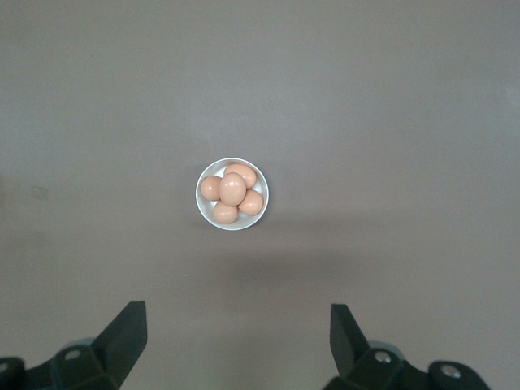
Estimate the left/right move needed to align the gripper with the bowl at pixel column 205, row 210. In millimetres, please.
left: 81
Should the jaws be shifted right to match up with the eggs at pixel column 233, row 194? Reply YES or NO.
NO.
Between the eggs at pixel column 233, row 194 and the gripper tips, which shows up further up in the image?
The eggs at pixel column 233, row 194.
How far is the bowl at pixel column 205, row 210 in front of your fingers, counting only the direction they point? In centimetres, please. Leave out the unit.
36.5
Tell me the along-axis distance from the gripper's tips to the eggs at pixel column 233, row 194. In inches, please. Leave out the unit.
13.6
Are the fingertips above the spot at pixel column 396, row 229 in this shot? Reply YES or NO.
NO.
